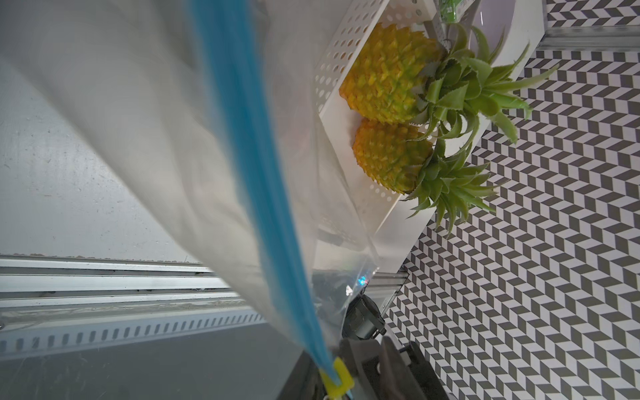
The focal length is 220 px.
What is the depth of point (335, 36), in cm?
27.9
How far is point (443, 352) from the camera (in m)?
0.668
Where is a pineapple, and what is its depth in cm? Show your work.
Position in the image: (407, 164)
Edges: (358, 164), (493, 192)
Span in the image = √((493 − 358)² + (192 − 164)²) = 138 px
Real span ≈ 19.5 cm
Depth = focal length × real span ÷ span in the image = 220 × 19.5 ÷ 138 = 31.1 cm
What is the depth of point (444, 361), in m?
0.664
